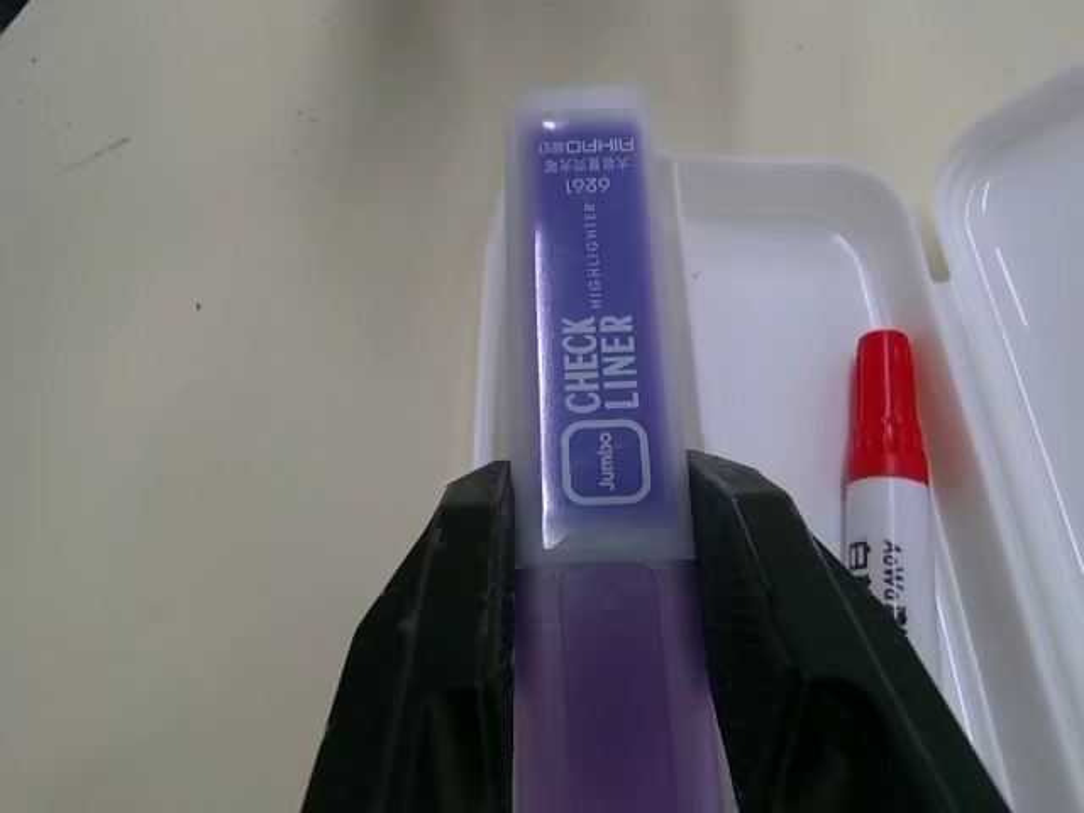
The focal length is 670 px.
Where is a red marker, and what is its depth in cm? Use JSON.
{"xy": [886, 551], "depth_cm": 12.0}
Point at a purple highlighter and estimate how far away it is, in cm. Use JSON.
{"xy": [615, 718], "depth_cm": 8.3}
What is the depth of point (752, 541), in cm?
7.1
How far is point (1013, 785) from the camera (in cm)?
11.1
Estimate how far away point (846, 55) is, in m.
0.201
